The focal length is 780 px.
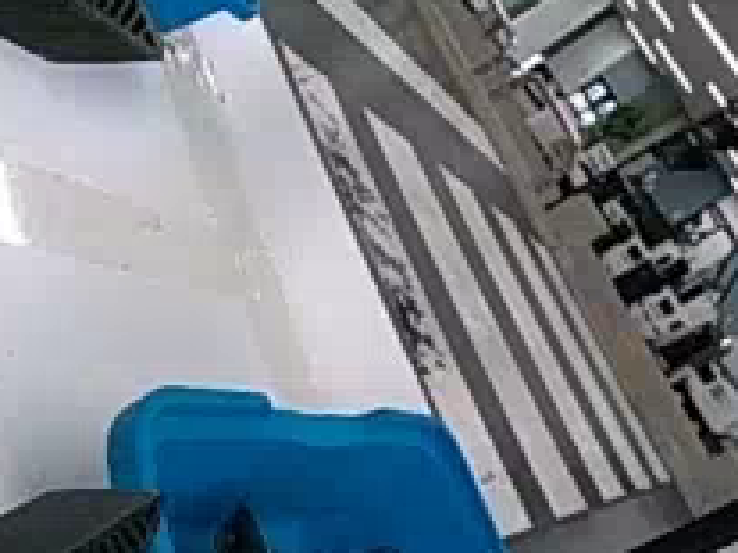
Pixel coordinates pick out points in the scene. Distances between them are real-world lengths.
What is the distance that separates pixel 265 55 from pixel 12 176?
421 mm

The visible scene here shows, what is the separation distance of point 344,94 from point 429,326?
4.692 ft

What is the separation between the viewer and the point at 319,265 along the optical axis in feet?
1.960

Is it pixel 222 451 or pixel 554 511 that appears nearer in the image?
pixel 222 451

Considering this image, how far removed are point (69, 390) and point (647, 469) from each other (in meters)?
5.775

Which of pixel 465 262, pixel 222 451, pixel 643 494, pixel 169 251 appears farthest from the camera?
pixel 643 494

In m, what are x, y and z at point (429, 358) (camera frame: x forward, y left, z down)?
(2.923, -0.236, 0.310)

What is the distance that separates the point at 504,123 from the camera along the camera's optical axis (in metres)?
7.350

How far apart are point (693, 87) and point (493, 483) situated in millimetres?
5457

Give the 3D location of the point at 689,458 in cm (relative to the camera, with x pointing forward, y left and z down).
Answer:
(673.2, -289.8, 164.3)

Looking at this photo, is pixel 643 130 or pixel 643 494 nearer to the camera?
pixel 643 494

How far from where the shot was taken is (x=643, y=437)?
6.041 meters

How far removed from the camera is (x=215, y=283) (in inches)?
18.41

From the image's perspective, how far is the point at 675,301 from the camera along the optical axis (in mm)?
8146

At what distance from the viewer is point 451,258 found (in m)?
3.936

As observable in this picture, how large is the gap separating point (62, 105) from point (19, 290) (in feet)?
0.461

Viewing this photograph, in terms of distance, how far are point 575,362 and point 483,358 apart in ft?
6.346

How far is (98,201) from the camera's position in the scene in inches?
16.42

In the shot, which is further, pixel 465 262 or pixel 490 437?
pixel 465 262

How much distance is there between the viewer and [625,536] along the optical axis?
4.007 m

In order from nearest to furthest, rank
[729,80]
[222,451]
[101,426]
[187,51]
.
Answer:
1. [222,451]
2. [101,426]
3. [187,51]
4. [729,80]

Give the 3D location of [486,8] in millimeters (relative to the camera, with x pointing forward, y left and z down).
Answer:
(7177, -1118, -2516)

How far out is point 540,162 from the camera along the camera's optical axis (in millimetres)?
7387
